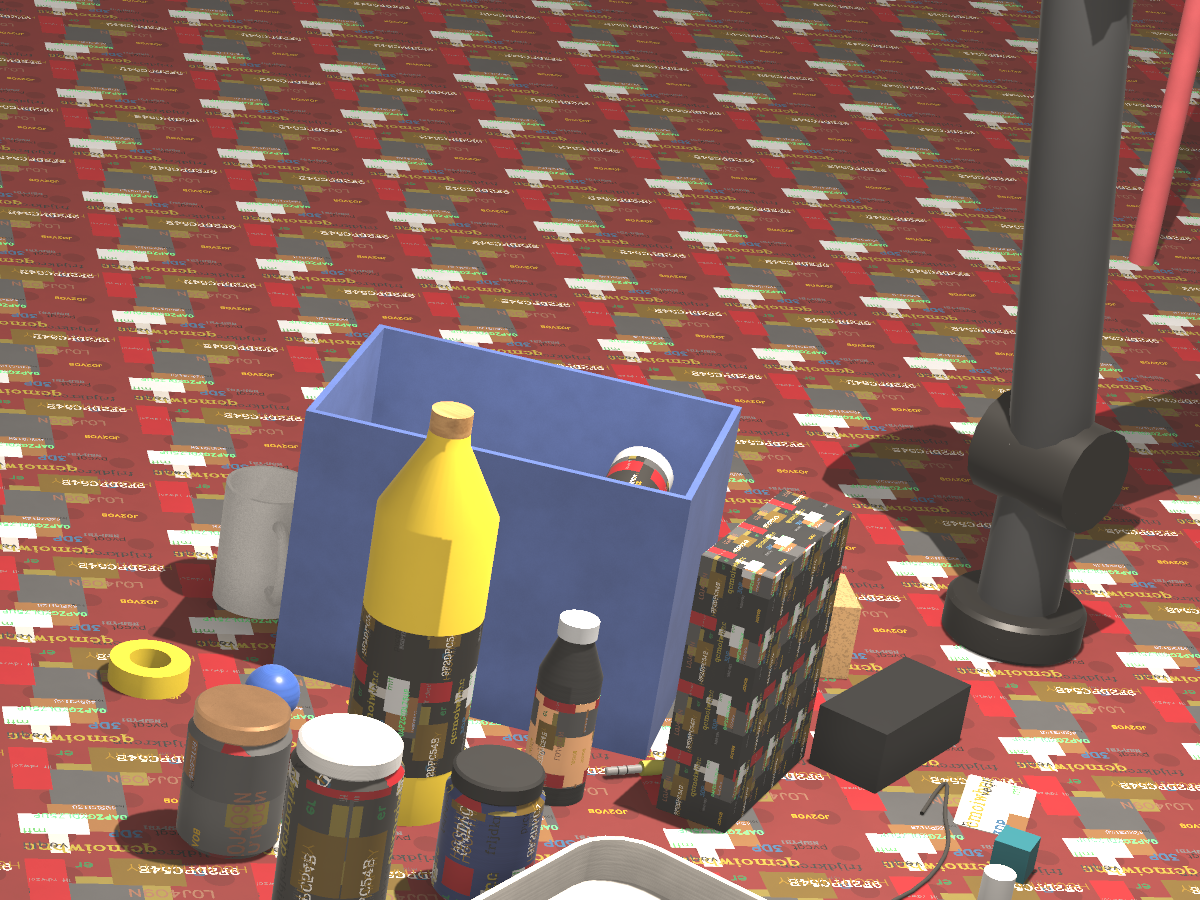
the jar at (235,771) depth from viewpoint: 2.56 m
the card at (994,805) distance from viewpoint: 2.84 m
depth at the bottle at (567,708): 2.71 m
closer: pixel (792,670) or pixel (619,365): pixel (792,670)
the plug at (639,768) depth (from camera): 2.80 m
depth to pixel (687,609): 2.87 m
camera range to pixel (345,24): 4.42 m
